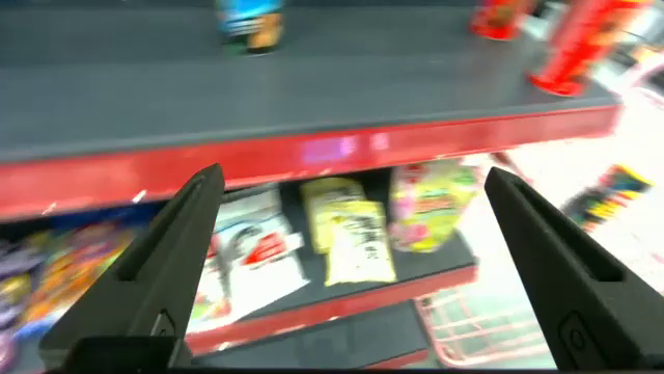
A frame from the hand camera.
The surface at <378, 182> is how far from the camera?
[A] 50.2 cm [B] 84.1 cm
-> [B]
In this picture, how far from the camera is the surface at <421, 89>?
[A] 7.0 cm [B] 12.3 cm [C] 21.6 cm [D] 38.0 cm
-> [D]
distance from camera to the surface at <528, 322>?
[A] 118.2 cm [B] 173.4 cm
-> [A]
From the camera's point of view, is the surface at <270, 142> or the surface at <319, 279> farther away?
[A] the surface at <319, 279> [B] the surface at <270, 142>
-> [A]
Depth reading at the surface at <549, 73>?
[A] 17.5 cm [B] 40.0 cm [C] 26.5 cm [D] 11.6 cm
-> [B]
